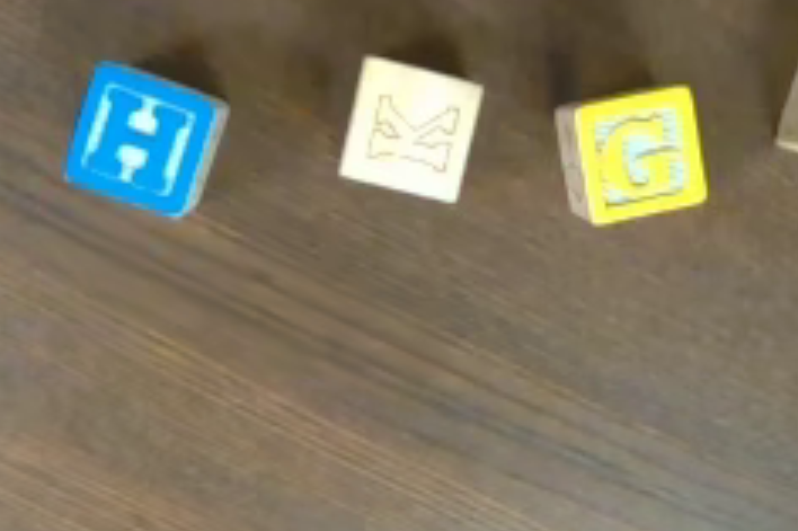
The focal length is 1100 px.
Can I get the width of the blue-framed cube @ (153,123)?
3 cm
